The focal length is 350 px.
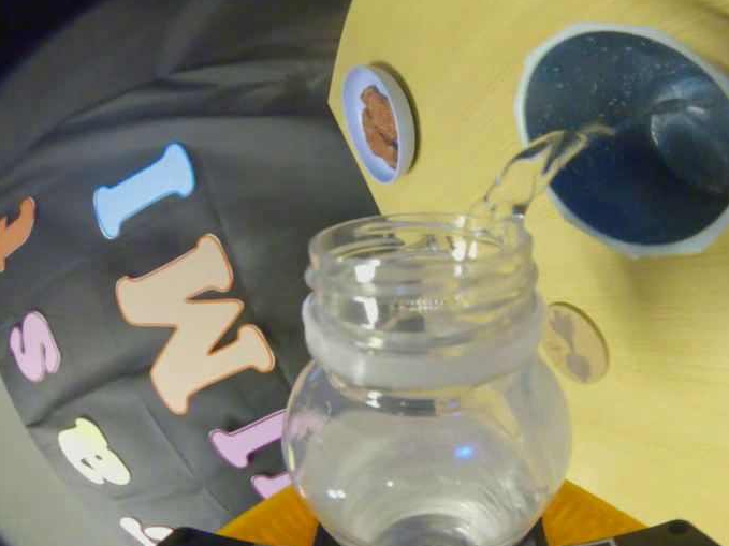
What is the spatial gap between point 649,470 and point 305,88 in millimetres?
1041

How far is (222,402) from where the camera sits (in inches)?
27.52

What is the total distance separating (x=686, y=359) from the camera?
17.8 centimetres

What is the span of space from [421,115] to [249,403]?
2.344ft

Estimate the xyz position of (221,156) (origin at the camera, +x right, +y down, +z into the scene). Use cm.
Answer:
(-34.3, -32.1, 73.8)

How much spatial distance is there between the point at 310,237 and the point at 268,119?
1.163 feet

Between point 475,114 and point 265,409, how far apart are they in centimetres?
74.4

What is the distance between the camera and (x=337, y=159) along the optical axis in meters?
0.767

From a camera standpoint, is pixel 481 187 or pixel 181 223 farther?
pixel 181 223

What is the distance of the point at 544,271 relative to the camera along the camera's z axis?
0.327 metres

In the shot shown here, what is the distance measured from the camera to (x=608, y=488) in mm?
317

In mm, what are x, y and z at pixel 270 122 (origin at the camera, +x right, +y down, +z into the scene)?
(-238, -411, 746)

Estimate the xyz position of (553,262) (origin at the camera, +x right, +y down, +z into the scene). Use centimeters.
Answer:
(18.2, -1.7, 30.9)

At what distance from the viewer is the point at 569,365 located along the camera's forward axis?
0.343m

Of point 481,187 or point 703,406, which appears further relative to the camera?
point 481,187

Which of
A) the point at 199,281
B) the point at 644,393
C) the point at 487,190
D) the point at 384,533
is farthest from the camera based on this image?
the point at 199,281

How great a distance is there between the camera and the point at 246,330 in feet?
2.375

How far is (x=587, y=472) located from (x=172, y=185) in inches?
41.21

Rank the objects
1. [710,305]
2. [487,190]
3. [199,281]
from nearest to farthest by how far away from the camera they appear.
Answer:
[710,305], [487,190], [199,281]

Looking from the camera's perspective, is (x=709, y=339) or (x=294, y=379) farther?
(x=294, y=379)

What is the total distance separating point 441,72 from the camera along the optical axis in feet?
1.079

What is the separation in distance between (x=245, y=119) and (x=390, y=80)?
0.482 metres

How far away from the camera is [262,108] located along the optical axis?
2.435 feet
